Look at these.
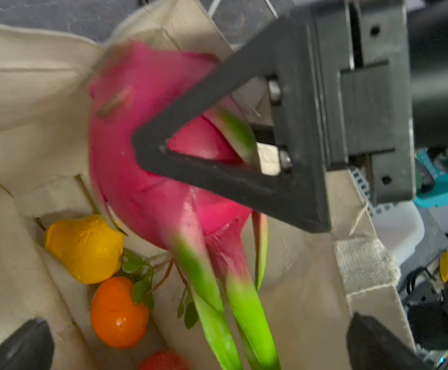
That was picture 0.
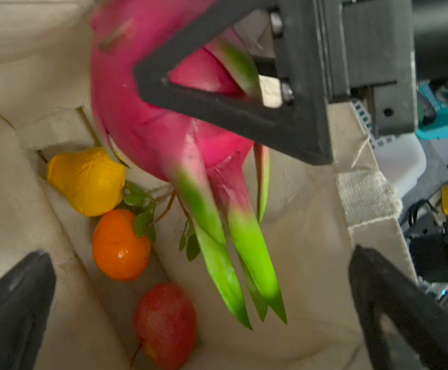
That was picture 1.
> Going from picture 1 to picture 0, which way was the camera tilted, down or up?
Up
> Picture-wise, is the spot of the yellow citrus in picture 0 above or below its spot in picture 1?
Below
